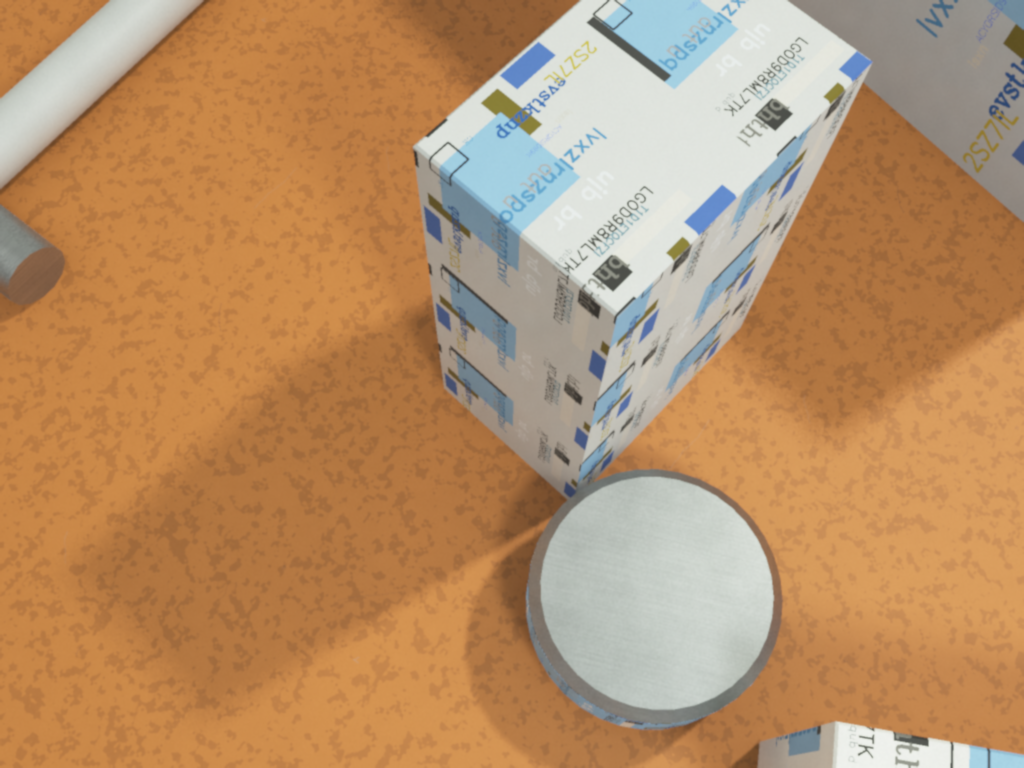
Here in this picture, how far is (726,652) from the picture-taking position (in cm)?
36.0

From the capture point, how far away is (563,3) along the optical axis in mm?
496

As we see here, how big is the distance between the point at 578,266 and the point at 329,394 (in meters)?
0.19

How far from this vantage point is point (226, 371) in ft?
1.41

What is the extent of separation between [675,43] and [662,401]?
6.25 inches

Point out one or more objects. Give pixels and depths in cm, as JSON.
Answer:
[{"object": "box", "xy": [620, 211], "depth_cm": 26.6}]

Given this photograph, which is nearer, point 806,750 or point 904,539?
point 806,750

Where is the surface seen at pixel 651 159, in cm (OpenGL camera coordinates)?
(3.4, 5.5, -27.1)

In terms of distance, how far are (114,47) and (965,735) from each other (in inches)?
16.54

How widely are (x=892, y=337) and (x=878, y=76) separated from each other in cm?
11.7

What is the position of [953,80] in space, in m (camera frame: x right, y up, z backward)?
(0.174, 0.120, -0.439)

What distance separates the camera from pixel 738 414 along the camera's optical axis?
1.401 ft

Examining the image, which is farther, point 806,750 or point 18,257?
point 18,257

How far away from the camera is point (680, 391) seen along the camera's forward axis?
0.43m

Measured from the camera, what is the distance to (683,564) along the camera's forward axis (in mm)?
371

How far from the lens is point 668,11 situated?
0.29m

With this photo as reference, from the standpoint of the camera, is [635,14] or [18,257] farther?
[18,257]

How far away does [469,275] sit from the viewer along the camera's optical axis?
0.31m
